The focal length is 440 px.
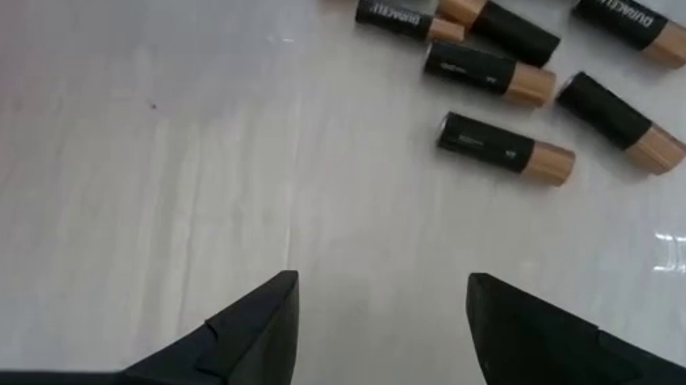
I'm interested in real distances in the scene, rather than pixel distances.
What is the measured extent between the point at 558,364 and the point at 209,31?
6.68 inches

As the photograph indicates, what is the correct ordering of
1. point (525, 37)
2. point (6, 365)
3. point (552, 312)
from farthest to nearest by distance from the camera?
point (525, 37) → point (6, 365) → point (552, 312)

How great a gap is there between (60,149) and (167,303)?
7.3 cm

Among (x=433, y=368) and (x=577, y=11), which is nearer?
(x=433, y=368)

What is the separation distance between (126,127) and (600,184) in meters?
0.18

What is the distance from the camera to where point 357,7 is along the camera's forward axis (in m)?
0.18

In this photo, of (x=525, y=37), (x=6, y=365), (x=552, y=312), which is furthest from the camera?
(x=525, y=37)

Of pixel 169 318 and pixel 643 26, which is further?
pixel 643 26

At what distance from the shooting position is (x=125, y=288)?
0.495ft

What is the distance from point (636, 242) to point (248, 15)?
0.18 metres

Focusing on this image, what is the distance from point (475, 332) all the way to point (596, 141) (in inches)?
4.63

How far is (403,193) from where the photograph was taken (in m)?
0.17

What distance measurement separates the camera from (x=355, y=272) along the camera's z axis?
6.19 inches

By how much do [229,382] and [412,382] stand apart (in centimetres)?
10.5

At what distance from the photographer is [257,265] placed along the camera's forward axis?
6.13 inches

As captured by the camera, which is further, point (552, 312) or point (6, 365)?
point (6, 365)

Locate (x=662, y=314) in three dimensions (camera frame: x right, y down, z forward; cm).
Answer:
(11.7, 4.5, 16.0)

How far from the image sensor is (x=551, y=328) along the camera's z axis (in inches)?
2.86

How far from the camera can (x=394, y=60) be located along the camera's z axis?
7.11 inches

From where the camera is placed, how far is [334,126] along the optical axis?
171mm

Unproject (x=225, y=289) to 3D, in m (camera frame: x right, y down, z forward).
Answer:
(-0.042, 0.035, 0.153)

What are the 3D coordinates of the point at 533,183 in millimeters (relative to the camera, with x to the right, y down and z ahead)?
(73, -3, 170)

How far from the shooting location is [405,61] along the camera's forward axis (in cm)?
18.1
